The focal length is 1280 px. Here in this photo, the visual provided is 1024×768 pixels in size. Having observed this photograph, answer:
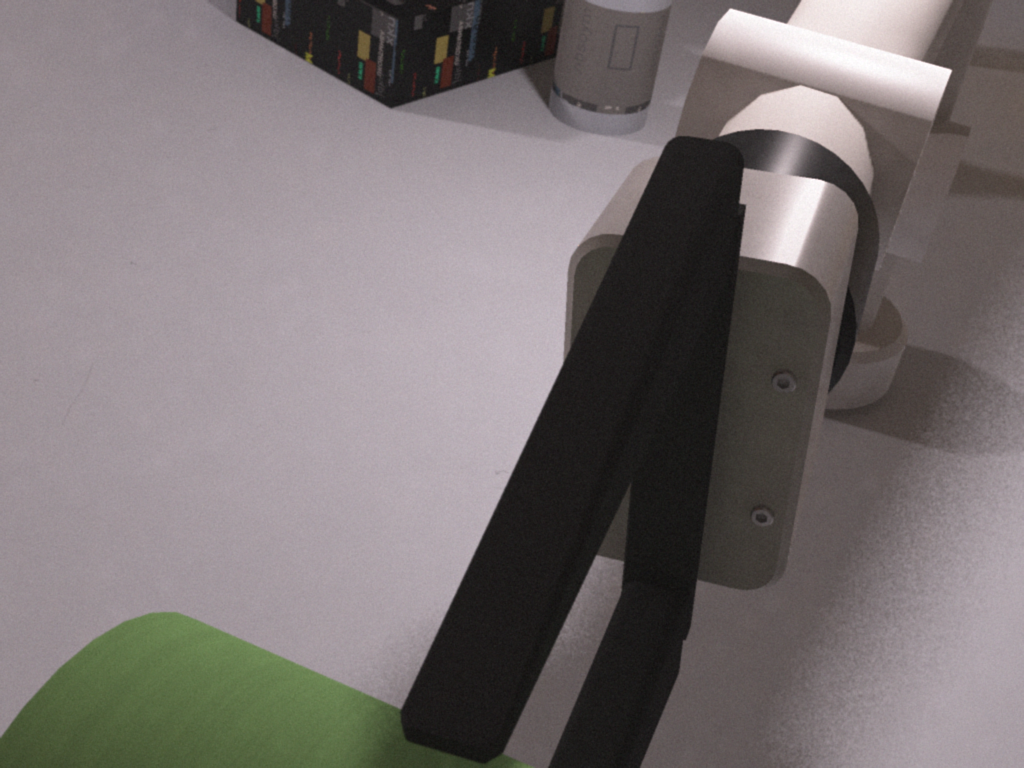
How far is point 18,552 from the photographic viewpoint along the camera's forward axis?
47.8 cm

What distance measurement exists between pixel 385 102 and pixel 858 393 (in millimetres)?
372

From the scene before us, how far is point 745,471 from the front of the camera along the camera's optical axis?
0.27m

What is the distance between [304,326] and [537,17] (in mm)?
369

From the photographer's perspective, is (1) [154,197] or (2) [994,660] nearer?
(2) [994,660]

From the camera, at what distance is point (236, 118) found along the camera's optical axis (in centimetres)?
78.2

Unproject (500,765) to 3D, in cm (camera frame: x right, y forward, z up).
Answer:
(-0.1, 16.0, -4.8)

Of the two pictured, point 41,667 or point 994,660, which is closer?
point 41,667

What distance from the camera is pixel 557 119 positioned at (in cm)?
84.2

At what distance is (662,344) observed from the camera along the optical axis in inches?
7.52

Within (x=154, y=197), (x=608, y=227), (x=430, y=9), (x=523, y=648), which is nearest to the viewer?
(x=523, y=648)

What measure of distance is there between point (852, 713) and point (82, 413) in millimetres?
335

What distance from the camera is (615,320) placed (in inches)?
7.63

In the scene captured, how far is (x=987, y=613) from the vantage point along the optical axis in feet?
1.71

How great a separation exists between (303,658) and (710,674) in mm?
150

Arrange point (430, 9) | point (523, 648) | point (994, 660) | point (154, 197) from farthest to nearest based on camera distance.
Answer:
1. point (430, 9)
2. point (154, 197)
3. point (994, 660)
4. point (523, 648)

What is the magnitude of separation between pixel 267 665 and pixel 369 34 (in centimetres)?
69.2

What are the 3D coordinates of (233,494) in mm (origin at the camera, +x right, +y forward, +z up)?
(-113, 519, -45)

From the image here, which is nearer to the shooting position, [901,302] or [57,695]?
[57,695]

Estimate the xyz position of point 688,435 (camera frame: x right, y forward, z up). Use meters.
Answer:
(0.036, 0.261, -0.011)

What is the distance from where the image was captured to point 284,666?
171 millimetres

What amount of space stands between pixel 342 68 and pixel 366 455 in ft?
1.24

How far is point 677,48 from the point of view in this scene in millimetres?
971
